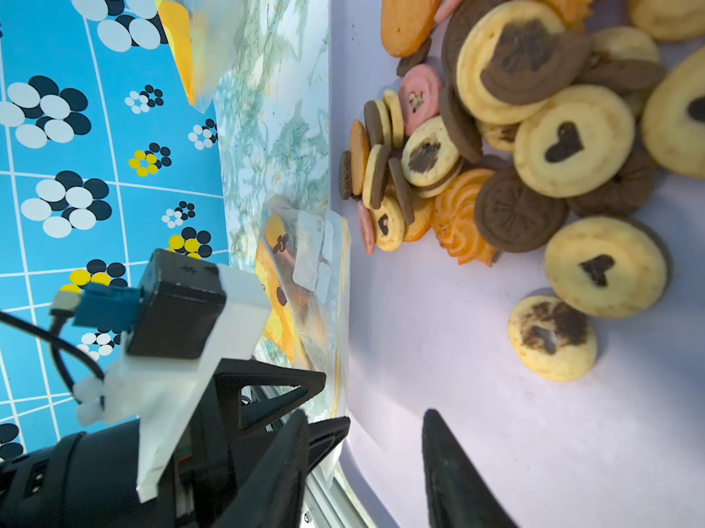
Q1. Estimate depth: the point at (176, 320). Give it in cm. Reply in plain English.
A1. That's 11.0 cm.

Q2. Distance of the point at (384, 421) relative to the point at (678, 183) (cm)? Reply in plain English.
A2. 19.3 cm or so.

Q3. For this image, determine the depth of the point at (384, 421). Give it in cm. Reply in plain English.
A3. 21.2 cm from the camera.

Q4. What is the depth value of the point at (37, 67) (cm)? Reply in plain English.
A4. Estimated at 47.9 cm.

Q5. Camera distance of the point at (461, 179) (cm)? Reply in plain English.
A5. That's 12.7 cm.

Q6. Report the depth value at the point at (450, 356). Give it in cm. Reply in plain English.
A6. Estimated at 15.8 cm.

